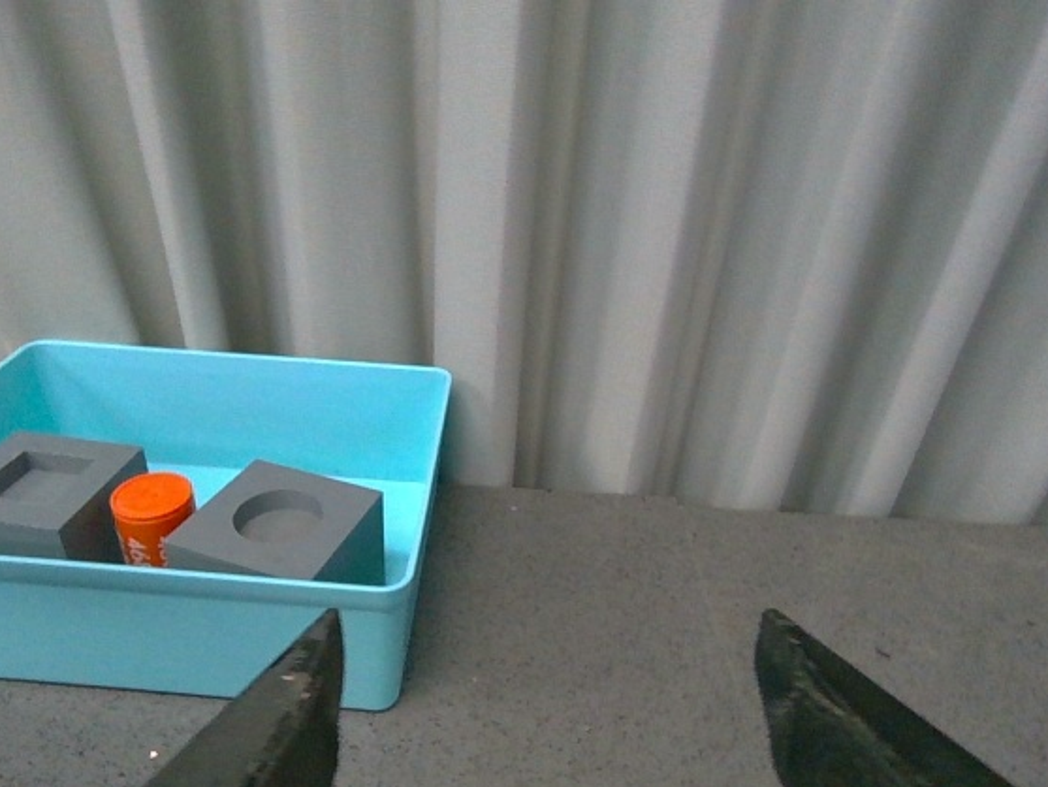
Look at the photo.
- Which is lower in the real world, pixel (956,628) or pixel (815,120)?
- Pixel (956,628) is lower.
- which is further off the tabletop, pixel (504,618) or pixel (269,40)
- It's pixel (269,40).
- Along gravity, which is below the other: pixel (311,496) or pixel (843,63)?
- Pixel (311,496) is lower.
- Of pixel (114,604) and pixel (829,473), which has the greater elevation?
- It's pixel (114,604).
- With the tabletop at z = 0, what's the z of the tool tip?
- The tips are 26.4 centimetres up.
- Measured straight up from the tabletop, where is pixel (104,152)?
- Its height is 23.5 centimetres.
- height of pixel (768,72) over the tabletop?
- Its height is 30.6 centimetres.
